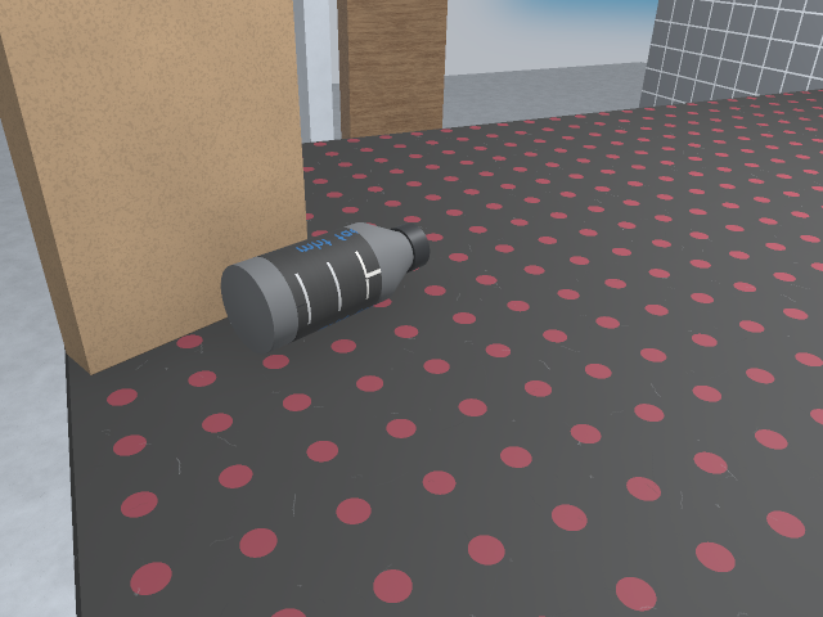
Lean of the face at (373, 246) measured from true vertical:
51°
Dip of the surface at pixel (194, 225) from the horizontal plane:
90°
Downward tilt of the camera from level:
30°
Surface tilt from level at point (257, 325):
90°
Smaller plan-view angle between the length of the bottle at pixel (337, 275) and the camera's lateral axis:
45°
